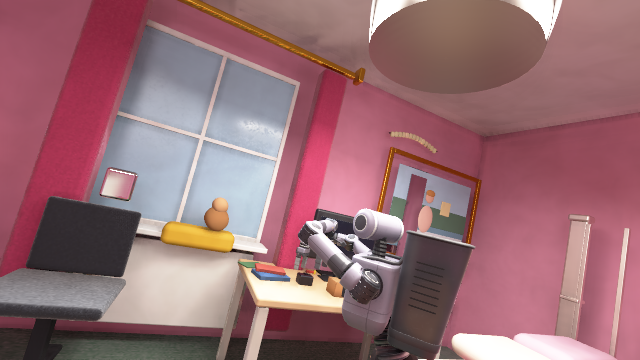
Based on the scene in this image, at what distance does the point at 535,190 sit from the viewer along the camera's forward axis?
2984 millimetres

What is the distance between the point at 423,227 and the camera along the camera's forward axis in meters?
3.075

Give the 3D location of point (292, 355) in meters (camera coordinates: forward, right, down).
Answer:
(2.404, -0.236, 1.503)

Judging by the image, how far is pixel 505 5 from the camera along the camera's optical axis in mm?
815

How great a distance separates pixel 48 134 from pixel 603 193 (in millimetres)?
4210

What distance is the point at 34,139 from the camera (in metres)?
1.959

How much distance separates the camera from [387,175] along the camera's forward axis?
9.577 feet

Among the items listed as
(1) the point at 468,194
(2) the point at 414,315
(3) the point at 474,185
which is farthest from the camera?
(3) the point at 474,185

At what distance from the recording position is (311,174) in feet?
7.584

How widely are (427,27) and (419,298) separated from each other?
0.966m

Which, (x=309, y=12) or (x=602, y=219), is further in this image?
(x=602, y=219)

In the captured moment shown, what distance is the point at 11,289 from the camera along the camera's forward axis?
132.7 centimetres

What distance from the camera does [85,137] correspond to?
1732 mm

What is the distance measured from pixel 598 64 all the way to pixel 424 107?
1501 millimetres

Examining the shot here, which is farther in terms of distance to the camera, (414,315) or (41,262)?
(41,262)

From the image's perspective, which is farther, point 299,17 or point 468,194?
point 468,194

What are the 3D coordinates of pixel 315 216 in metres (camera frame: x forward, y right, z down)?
(2.139, -0.034, 0.278)

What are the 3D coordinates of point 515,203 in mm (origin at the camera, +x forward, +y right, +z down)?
(3136, 2184, 263)

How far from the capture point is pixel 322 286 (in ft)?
6.398

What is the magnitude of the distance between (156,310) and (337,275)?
169.0cm

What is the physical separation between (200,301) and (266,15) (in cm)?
232.6

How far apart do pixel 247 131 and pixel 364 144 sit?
1251 millimetres

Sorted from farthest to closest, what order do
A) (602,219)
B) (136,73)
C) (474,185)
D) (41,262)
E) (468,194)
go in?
1. (474,185)
2. (468,194)
3. (602,219)
4. (136,73)
5. (41,262)
